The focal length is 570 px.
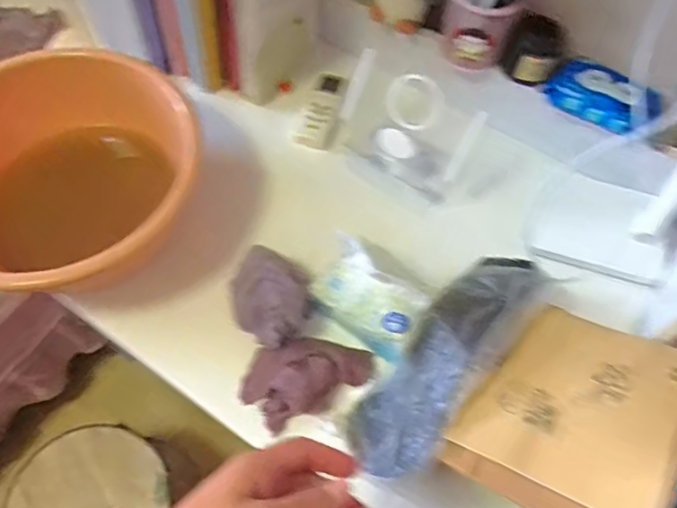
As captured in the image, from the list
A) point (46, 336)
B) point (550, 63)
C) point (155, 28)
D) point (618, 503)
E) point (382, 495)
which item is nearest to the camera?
point (618, 503)

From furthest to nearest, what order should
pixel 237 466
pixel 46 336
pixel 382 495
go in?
1. pixel 46 336
2. pixel 382 495
3. pixel 237 466

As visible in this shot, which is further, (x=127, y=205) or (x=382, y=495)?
(x=127, y=205)

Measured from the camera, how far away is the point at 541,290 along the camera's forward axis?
24.12 inches

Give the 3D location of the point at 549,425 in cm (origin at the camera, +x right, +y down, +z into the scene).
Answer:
(19.8, 16.2, 53.9)

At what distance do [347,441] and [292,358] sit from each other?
0.102 metres

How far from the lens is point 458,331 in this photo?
22.81 inches

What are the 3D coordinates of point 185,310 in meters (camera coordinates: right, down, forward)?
(-0.195, 0.072, 0.728)

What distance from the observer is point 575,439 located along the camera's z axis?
52.7 centimetres

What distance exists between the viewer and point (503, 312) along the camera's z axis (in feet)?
1.979

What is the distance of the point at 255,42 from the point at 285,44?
0.081 m

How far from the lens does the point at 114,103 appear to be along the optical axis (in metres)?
0.736

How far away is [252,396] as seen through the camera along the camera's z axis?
0.619m

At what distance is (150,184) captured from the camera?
0.824m

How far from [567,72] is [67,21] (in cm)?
88.5

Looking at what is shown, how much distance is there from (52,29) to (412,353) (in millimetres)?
899

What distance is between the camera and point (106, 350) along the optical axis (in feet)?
4.351

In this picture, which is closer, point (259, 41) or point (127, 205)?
point (259, 41)

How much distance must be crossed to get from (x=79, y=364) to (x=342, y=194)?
858 millimetres

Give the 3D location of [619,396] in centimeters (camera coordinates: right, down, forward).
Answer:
(26.7, 13.5, 54.3)

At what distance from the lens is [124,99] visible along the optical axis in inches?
28.94

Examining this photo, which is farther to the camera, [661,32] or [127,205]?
[127,205]

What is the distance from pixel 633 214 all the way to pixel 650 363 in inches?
8.23
